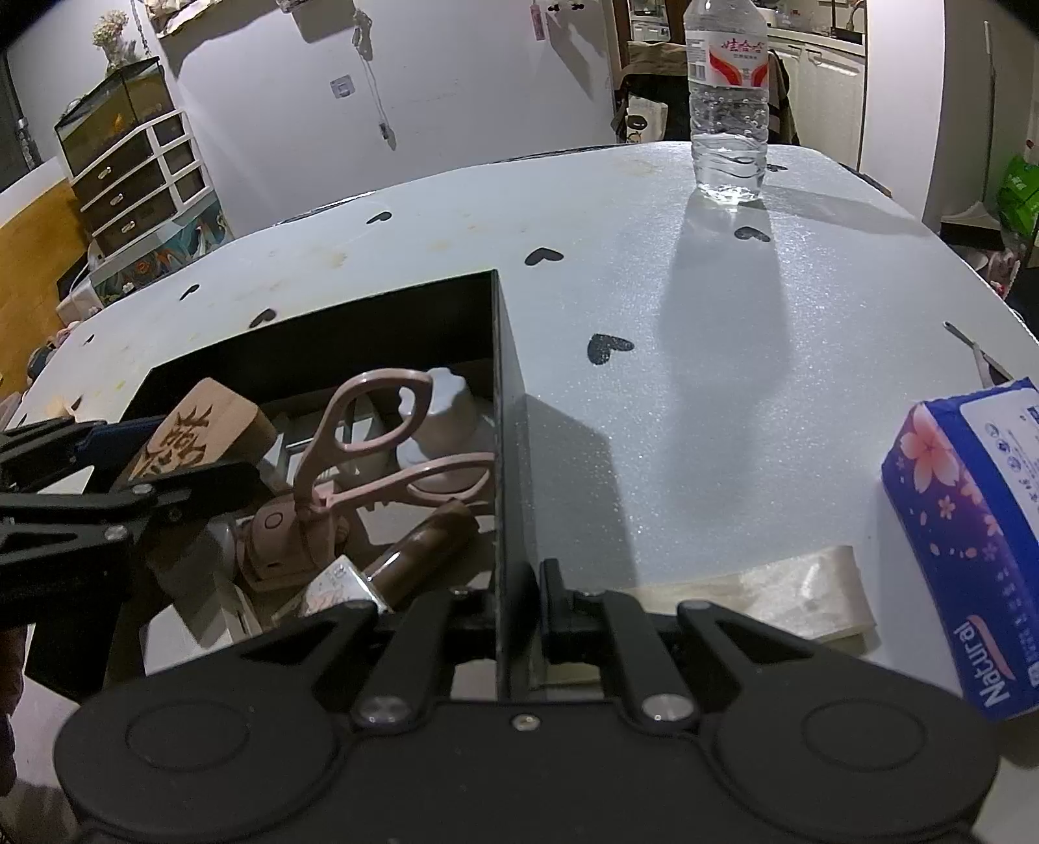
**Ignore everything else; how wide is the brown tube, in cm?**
1.6

